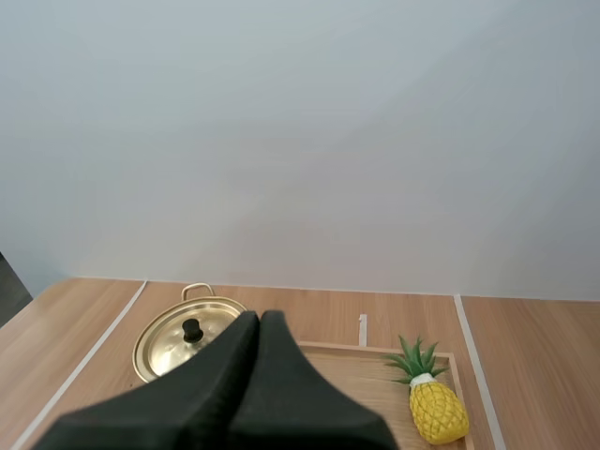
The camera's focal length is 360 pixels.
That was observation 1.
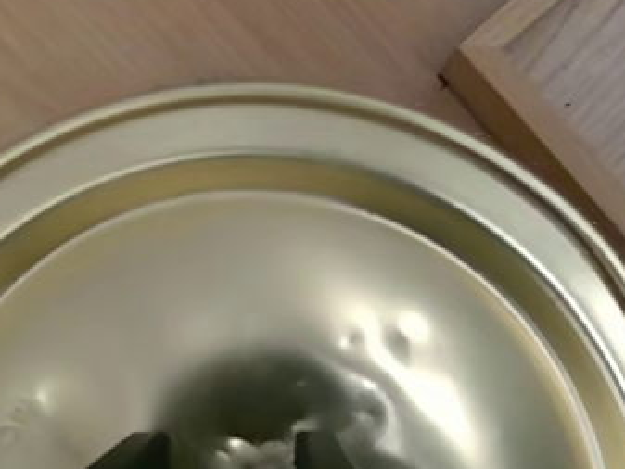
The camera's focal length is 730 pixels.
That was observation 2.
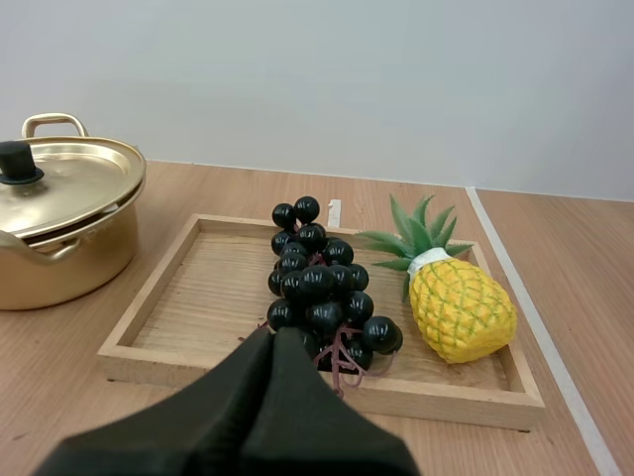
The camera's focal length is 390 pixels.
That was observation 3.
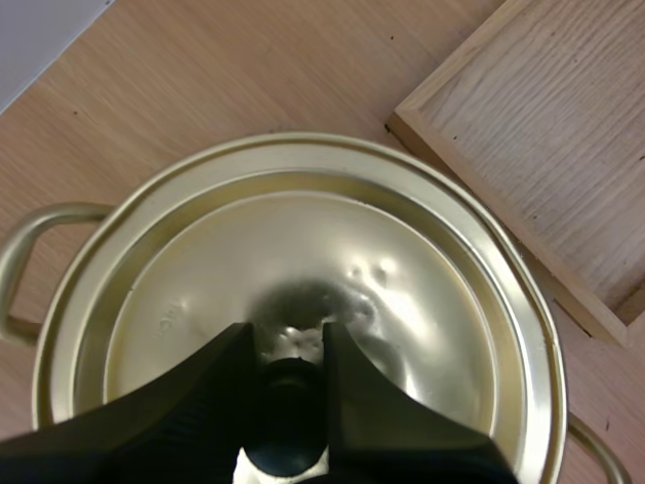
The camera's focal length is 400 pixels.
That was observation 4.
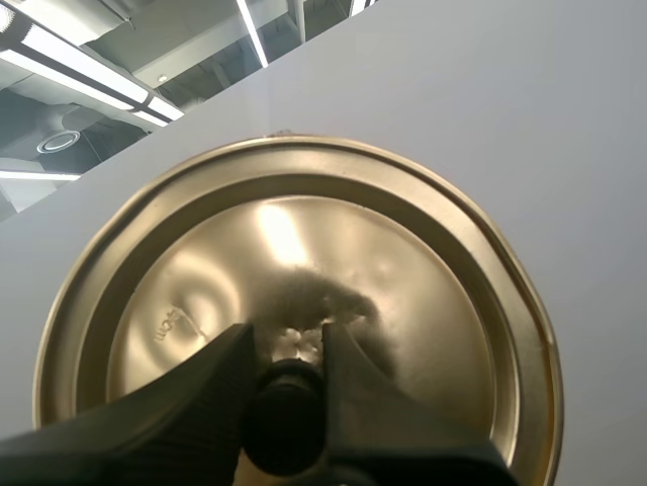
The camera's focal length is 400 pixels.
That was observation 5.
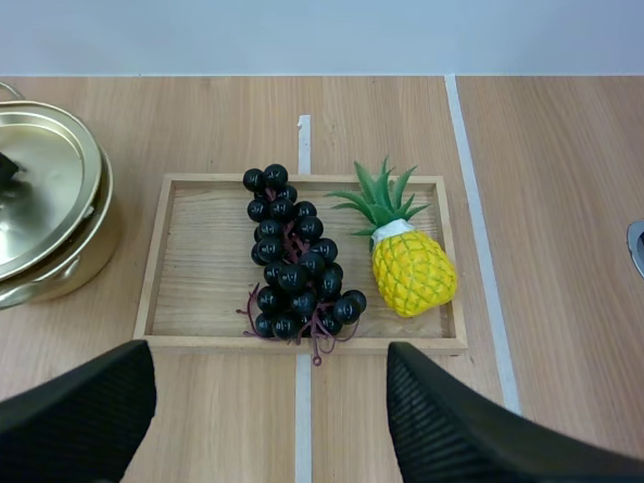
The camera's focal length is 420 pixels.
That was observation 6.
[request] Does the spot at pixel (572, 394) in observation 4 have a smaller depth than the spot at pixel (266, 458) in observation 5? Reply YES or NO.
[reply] NO.
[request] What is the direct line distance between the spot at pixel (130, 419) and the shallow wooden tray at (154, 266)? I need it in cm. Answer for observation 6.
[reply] 27.0 centimetres.
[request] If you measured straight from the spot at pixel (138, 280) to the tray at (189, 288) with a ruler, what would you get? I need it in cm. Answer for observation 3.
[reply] 5.1 centimetres.
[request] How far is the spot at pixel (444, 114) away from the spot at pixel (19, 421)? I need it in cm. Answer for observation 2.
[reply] 13.9 centimetres.
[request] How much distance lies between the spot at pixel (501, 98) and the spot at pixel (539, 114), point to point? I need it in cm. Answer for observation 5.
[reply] 3.0 centimetres.
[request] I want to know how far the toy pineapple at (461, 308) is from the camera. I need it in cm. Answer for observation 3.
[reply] 22.5 centimetres.
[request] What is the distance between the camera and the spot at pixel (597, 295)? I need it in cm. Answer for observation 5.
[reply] 27.1 centimetres.
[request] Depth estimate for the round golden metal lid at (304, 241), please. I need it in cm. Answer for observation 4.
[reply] 14.1 centimetres.
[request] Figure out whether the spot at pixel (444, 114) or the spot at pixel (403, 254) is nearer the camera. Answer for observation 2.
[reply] The spot at pixel (403, 254).
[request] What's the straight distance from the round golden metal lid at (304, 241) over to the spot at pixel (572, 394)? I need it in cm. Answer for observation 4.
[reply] 17.8 centimetres.
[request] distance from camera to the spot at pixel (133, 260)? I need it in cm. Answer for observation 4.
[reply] 13.9 centimetres.
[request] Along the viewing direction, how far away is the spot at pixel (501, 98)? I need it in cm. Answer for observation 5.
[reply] 29.8 centimetres.
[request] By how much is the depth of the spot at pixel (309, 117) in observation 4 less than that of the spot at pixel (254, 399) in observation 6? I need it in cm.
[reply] 12.0 centimetres.
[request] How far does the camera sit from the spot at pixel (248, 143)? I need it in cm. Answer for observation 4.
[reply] 13.6 centimetres.
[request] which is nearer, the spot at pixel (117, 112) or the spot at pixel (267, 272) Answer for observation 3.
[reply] The spot at pixel (267, 272).
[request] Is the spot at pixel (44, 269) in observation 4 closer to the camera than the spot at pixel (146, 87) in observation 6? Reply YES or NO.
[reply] YES.
